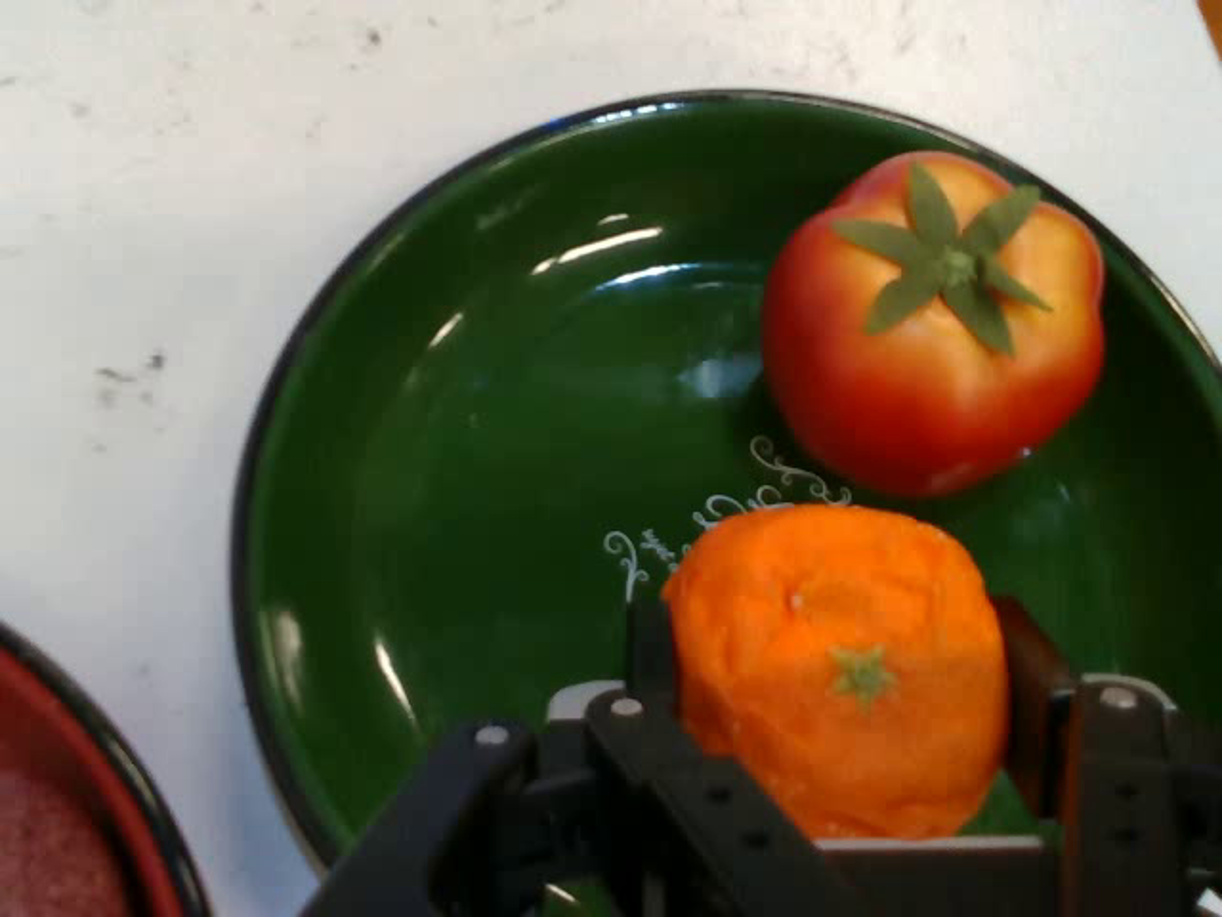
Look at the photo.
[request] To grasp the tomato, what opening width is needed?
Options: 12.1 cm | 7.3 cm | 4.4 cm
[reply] 7.3 cm
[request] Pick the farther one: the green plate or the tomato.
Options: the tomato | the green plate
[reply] the green plate
